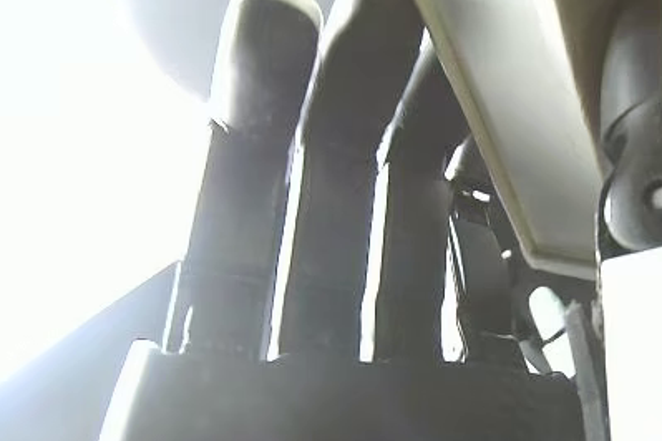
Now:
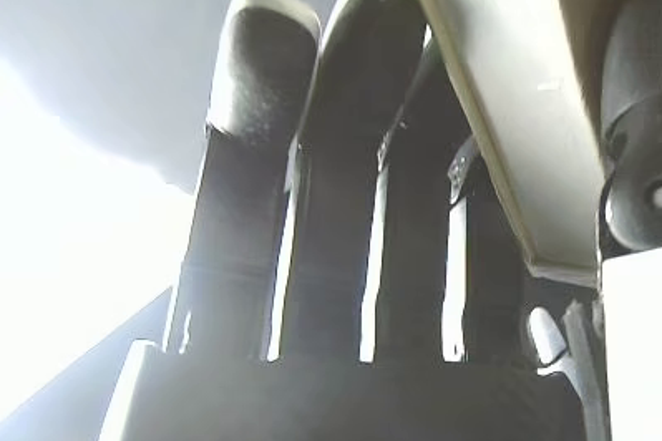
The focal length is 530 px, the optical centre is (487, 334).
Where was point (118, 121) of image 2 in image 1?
[196, 55]
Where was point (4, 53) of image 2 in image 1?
out of view
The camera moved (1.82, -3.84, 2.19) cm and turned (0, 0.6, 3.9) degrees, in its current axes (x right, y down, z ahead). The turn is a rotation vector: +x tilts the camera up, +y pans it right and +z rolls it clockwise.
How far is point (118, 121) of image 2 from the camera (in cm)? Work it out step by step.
In image 1: (196, 55)
Lens distortion: too large to triangulate
Depth ≈ 30.0 cm
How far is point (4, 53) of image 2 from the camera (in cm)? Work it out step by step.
In image 1: out of view, so can't triangulate
Depth ≈ 22.5 cm
